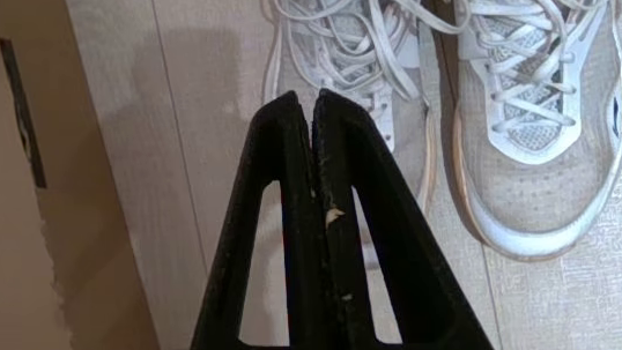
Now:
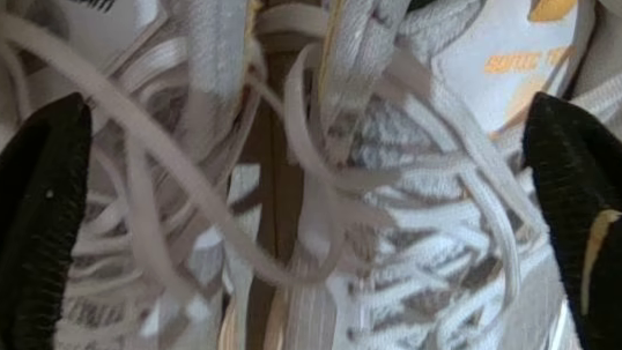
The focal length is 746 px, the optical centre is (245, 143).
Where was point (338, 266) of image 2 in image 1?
[478, 56]
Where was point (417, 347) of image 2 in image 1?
[533, 100]
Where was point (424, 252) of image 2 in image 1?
[520, 37]
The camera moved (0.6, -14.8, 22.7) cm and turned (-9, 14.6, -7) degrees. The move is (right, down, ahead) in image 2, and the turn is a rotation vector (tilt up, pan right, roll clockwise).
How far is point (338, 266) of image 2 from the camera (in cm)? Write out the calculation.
In image 1: (478, 56)
Lens distortion: small
With the camera's turn undone = (478, 56) rotated by (9, -14.6, 7) degrees = (300, -42)
Disparity in y = -42 − 266 = -308 px
Pixels from centre = -42 − 143 = -185 px
Depth = (focal length × move down − pixels from centre × move ahead) ÷ disparity = (746 × (-14.8) − (-185) × 22.7) ÷ (-308) = (-11040.8 − (-4199.5)) ÷ (-308) = -6841.3 ÷ (-308) = 22.2 cm
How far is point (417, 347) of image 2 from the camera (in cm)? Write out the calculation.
In image 1: (533, 100)
Lens distortion: small
With the camera's turn undone = (533, 100) rotated by (9, -14.6, 7) degrees = (343, 9)
Disparity in y = 9 − 347 = -338 px
Pixels from centre = 9 − 143 = -134 px
Depth = (focal length × move down − pixels from centre × move ahead) ÷ disparity = (746 × (-14.8) − (-134) × 22.7) ÷ (-338) = (-11040.8 − (-3041.8)) ÷ (-338) = -7999 ÷ (-338) = 23.7 cm
